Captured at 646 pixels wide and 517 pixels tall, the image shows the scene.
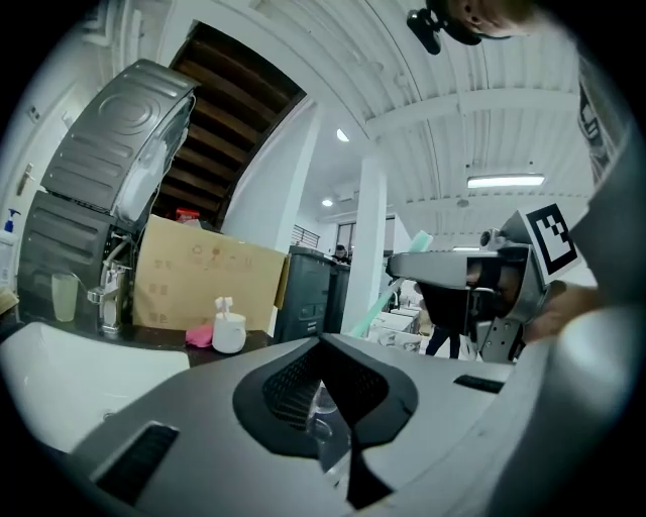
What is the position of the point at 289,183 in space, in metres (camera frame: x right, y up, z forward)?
(-0.217, 0.481, 0.899)

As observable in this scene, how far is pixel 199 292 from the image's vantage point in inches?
15.69

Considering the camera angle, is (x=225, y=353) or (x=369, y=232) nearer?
(x=225, y=353)

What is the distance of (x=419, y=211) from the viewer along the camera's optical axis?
8.748 ft

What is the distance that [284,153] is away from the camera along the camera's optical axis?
112.1 cm

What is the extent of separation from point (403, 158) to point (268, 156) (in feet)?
5.650

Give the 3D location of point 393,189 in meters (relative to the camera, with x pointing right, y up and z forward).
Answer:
(1.085, 1.081, 2.131)

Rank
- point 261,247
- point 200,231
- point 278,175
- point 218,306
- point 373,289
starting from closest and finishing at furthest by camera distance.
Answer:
point 218,306, point 200,231, point 261,247, point 278,175, point 373,289

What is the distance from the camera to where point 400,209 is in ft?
8.660

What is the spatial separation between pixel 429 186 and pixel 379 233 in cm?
175.8

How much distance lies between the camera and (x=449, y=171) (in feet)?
5.458

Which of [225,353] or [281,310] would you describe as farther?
[281,310]

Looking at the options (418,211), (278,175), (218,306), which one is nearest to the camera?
(218,306)

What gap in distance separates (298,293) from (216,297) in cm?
66.9

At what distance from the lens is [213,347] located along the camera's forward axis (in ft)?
1.047

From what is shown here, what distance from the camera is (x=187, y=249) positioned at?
14.40 inches

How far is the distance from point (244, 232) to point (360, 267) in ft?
3.518

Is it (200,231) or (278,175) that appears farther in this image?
(278,175)

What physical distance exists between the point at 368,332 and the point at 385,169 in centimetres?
172.9

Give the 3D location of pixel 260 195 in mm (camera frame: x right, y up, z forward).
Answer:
(-526, 535, 1180)

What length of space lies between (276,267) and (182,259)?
1.136 ft

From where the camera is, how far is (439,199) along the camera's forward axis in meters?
2.308

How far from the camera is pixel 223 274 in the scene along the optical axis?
1.500ft
